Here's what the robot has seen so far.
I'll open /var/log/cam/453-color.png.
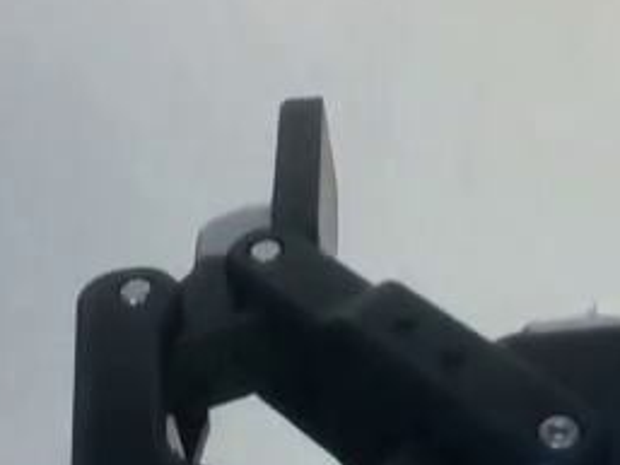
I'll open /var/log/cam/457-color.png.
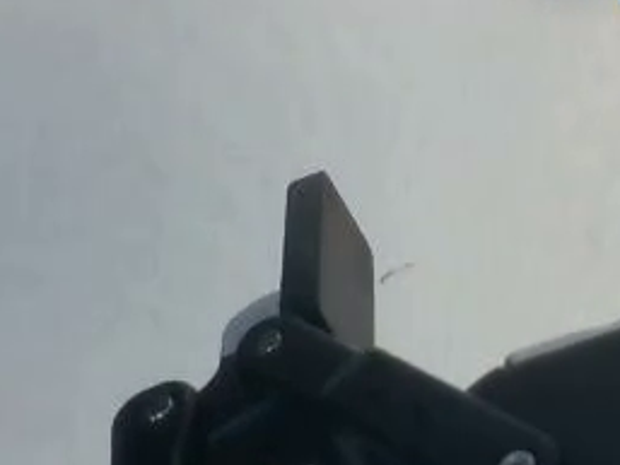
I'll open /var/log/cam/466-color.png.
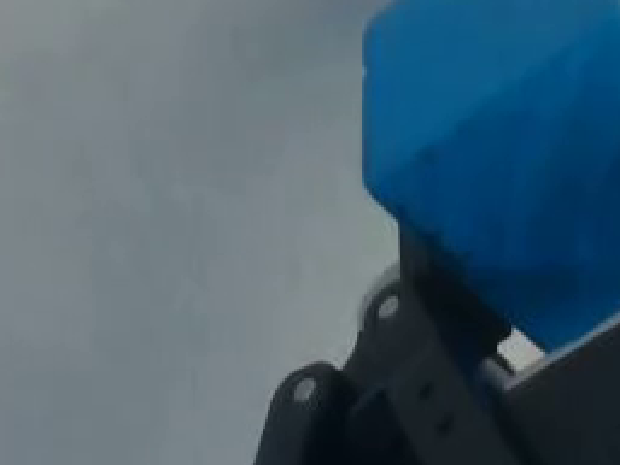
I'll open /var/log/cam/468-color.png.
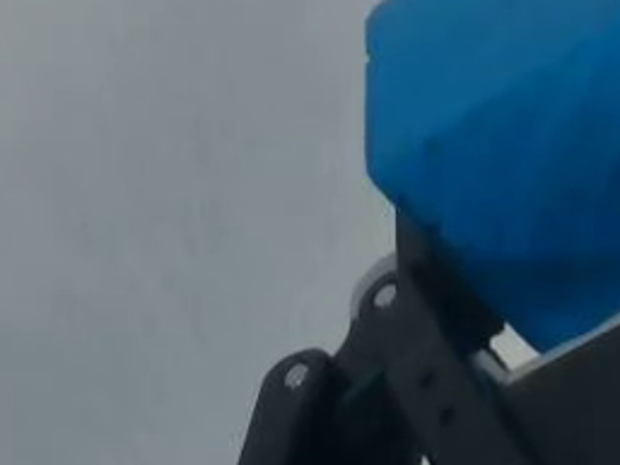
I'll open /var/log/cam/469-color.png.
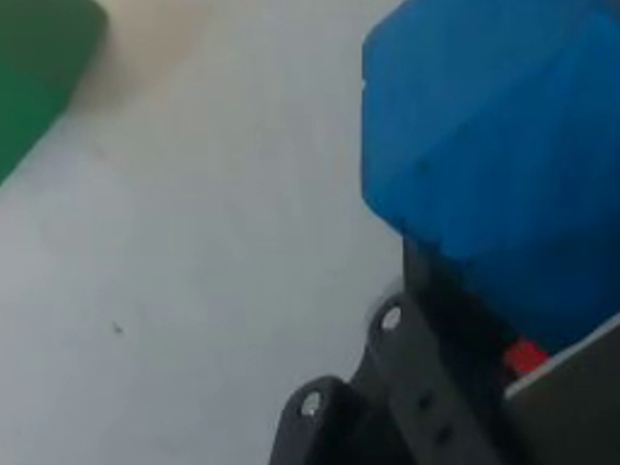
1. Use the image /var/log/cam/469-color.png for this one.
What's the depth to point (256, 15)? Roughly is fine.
411mm
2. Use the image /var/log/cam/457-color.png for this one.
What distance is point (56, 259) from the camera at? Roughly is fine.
574mm
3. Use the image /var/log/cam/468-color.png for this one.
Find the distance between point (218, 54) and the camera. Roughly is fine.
423mm
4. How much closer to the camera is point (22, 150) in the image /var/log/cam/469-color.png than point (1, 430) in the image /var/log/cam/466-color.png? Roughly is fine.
66mm
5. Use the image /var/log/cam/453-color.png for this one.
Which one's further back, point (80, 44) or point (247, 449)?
point (247, 449)
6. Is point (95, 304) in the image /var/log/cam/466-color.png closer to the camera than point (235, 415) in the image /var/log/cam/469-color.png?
yes
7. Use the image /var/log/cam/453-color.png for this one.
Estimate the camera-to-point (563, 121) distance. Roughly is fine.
619mm
